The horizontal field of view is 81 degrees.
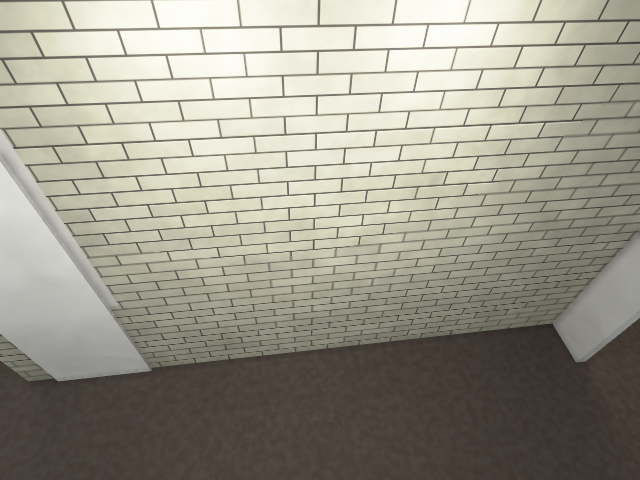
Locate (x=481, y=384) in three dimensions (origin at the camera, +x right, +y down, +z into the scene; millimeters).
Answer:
(1049, 939, 2451)

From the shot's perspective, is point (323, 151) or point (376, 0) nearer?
point (376, 0)

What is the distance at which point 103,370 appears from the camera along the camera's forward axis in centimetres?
236.6

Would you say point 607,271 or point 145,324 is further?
point 607,271

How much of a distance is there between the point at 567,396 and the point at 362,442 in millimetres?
1364

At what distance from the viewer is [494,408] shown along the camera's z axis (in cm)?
235.1

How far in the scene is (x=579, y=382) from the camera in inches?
97.52

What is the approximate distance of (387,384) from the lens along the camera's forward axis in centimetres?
243.5

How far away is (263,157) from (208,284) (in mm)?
815

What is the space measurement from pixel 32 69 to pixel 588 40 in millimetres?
1699

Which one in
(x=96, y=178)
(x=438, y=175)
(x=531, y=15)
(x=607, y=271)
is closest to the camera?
(x=531, y=15)

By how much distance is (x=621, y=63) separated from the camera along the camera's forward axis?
1.30 metres

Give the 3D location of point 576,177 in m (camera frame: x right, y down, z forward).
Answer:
(1.141, -0.278, 1.678)

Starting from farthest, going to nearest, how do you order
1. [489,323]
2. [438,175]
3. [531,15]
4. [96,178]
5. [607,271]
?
1. [489,323]
2. [607,271]
3. [438,175]
4. [96,178]
5. [531,15]

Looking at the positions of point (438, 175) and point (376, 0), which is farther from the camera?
point (438, 175)

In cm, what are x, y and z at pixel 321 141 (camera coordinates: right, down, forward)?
(0.5, -35.7, 136.9)

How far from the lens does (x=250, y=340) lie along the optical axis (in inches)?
93.33

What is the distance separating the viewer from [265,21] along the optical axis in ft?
3.47

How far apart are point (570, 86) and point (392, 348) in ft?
6.08

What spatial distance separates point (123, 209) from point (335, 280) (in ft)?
3.48

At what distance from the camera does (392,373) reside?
248.5cm

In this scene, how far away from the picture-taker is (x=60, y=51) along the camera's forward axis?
1.05 meters

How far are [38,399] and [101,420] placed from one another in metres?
0.44
